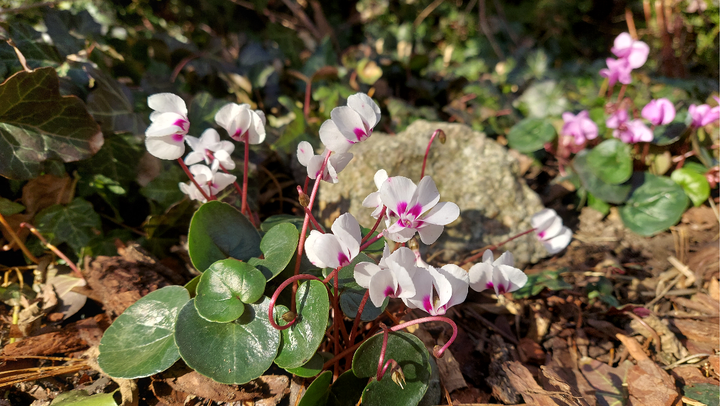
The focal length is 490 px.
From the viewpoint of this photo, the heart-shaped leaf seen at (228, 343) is 0.156 m away.
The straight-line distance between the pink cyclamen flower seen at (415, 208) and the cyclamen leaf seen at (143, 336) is 0.103 m.
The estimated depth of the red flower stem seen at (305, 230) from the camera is 0.165 m.
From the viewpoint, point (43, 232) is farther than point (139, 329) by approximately 0.058 m.
